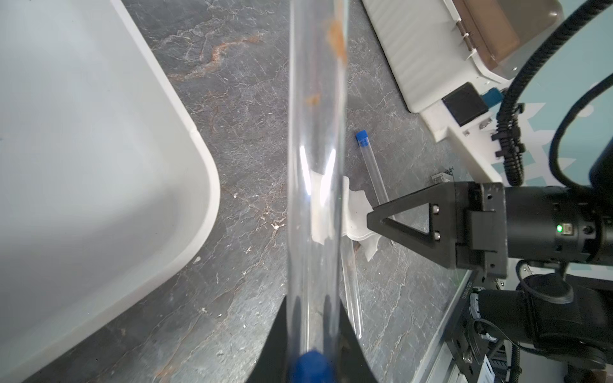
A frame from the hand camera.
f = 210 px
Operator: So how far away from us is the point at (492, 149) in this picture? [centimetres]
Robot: 17.7cm.
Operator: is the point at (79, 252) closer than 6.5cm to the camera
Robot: No.
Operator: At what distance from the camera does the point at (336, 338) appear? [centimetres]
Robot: 6.4cm.
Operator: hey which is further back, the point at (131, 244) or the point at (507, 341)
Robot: The point at (507, 341).
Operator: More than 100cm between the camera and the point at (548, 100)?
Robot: No.
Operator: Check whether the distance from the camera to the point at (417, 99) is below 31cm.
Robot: No.
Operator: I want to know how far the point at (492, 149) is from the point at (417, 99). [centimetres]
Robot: 27.7cm.
